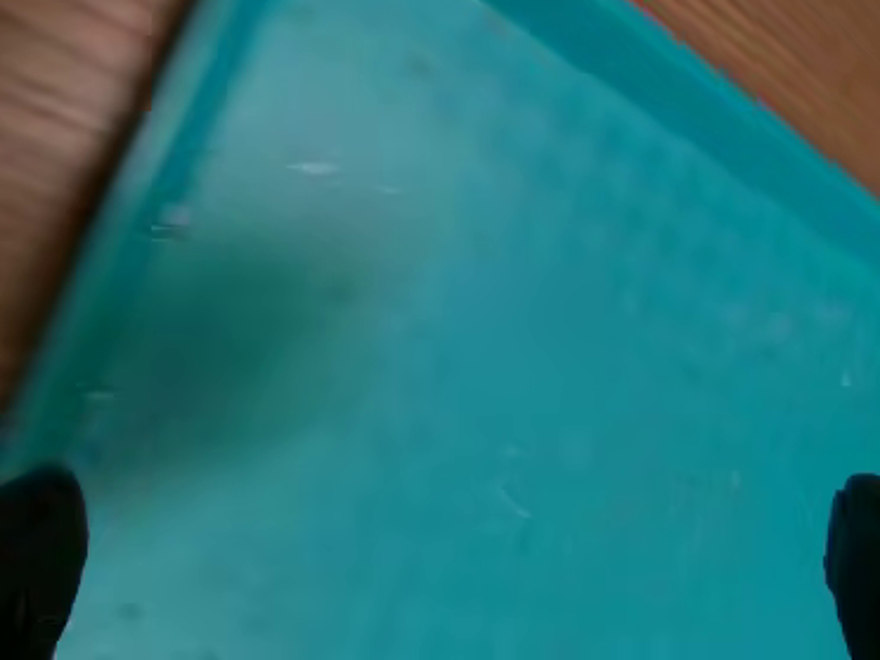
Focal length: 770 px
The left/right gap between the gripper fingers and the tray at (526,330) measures 1.9 centimetres to the right.
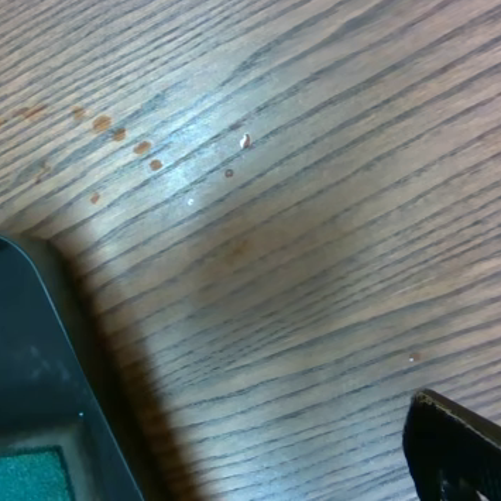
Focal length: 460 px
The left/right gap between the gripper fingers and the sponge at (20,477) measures 6.6 centimetres to the left.
